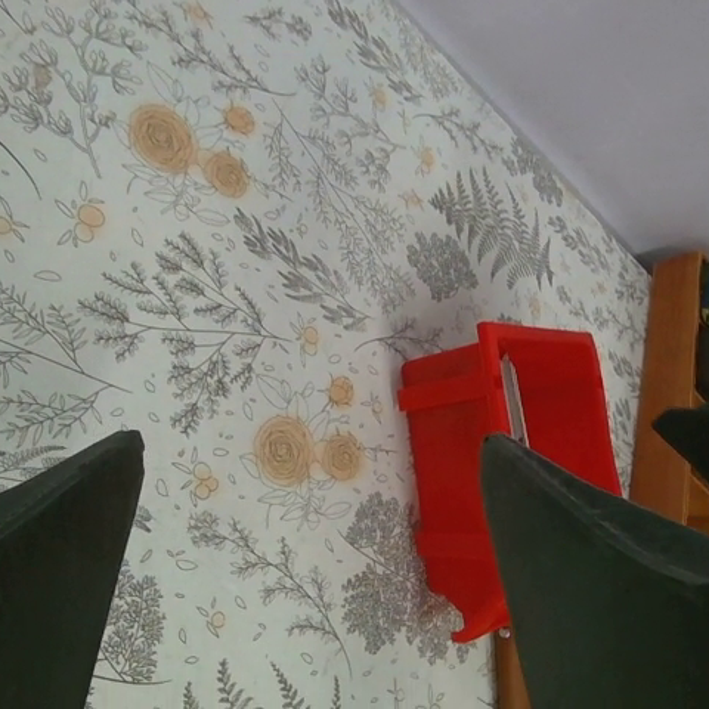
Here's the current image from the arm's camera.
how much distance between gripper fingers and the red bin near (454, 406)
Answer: The gap between the jaw tips and the red bin near (454, 406) is about 24.1 centimetres.
